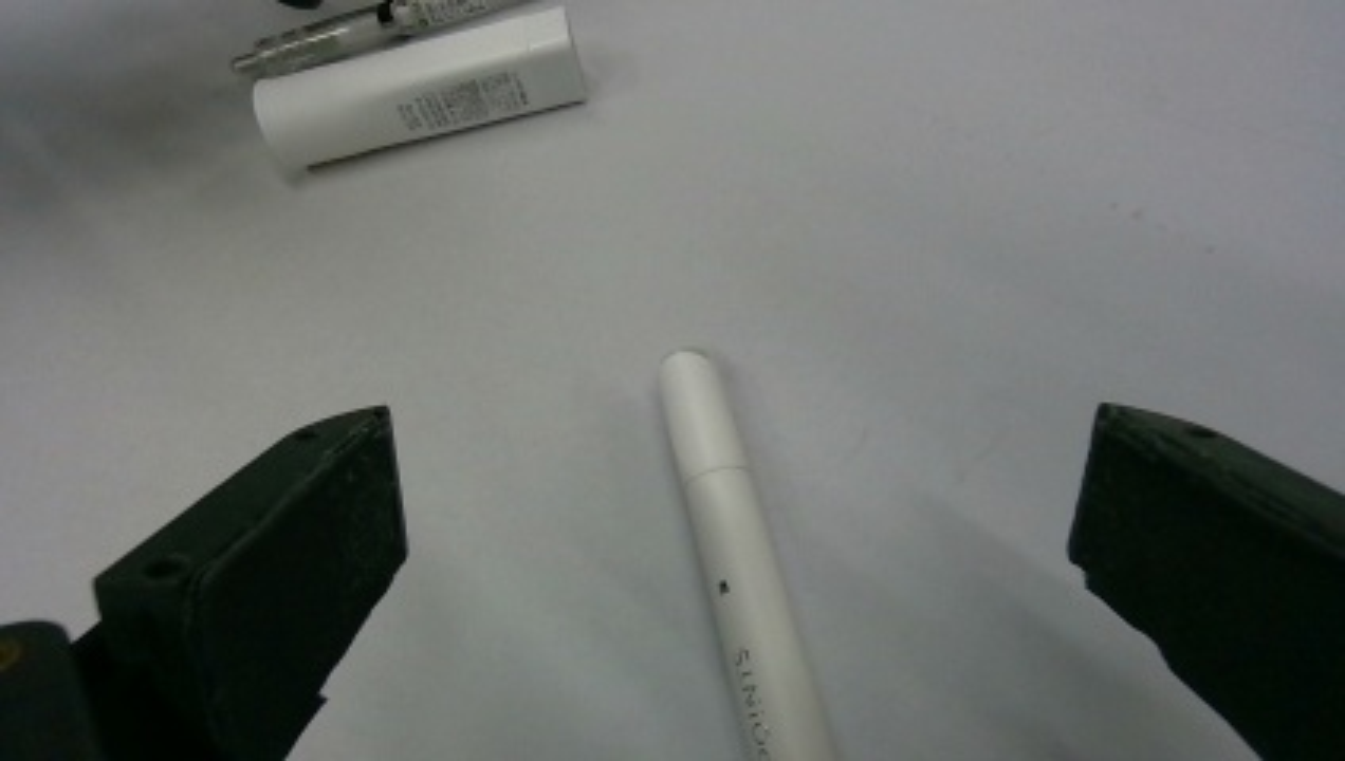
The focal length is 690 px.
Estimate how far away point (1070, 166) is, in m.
0.16
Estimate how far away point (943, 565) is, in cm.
11.9
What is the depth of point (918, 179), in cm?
16.4
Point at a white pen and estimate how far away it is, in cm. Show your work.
Pixel: (737, 556)
Edge pixels: (701, 573), (773, 550)
Size in pixels = sqrt((773 - 701)^2 + (573 - 550)^2) = 76 px
Real size ≈ 1.3 cm
Depth = focal length * real size / size in pixels = 690 * 1.3 / 76 = 11.8 cm
